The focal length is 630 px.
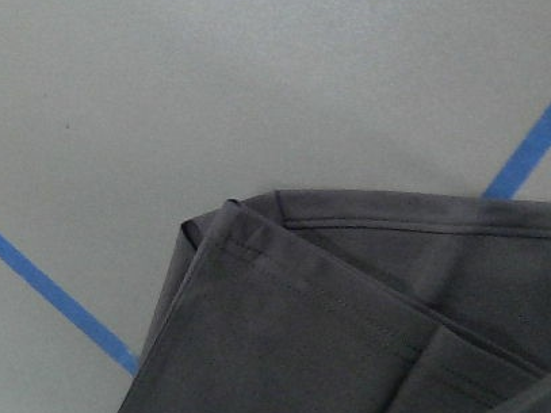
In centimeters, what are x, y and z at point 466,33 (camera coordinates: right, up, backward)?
(7.5, 6.8, -24.9)

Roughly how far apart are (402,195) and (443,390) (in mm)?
82

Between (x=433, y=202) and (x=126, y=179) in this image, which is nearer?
(x=433, y=202)

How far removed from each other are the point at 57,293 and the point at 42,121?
88 mm

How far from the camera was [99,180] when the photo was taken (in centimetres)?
30.8

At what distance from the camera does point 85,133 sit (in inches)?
12.24

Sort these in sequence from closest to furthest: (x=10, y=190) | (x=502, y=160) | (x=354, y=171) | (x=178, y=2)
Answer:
1. (x=502, y=160)
2. (x=354, y=171)
3. (x=178, y=2)
4. (x=10, y=190)

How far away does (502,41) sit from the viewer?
0.248 meters

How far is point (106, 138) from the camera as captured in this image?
1.007 feet

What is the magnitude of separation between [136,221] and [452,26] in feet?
0.545

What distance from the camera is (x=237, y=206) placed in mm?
283

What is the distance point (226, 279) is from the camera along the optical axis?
11.26 inches

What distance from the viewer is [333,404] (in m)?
0.269

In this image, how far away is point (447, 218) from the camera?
0.827 feet

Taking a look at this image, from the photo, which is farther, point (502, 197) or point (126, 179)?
point (126, 179)

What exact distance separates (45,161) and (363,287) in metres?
0.173

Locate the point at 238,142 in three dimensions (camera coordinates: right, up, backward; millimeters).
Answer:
(-17, 29, -283)

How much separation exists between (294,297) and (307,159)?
0.061 metres

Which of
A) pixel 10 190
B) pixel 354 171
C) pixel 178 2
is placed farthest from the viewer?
pixel 10 190

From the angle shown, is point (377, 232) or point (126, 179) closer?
point (377, 232)

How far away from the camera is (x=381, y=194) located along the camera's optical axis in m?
0.261

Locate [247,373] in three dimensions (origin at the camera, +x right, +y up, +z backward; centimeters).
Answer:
(-1.3, -7.6, -28.2)
